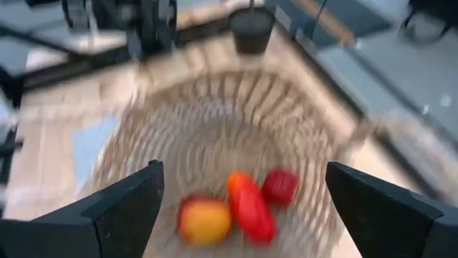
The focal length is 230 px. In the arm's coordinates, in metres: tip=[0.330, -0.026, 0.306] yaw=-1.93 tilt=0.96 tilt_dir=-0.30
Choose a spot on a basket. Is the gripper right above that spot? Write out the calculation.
Basket: pixel (232, 118)
Going straight down, the gripper lands at: (252, 253)
Offset right in the picture ≈ -0.026 m
Offset up in the picture ≈ 0.255 m
Picture right, in the arm's axes = (cos(yaw), sin(yaw)) = (cos(-1.93), sin(-1.93)) = (-0.352, -0.936)
Picture up, in the arm's axes = (-sin(yaw), cos(yaw)) = (0.936, -0.352)
Move = offset right × picture right + offset up × picture up = -0.026 × (-0.352, -0.936) + 0.255 × (0.936, -0.352) = (0.248, -0.065) m
Goal = tip + move = (0.330, -0.026) + (0.248, -0.065) = (0.578, -0.091) m
Length of the move = √(0.248² + (-0.065)²) = 0.256 m
Lined up (within 0.02 m)? 0.256 ≥ 0.02, so no
